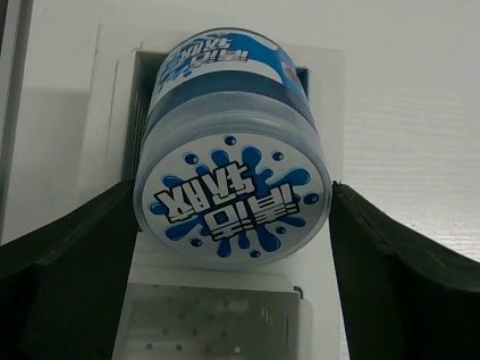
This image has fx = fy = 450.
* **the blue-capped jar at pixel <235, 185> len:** 82 millimetres
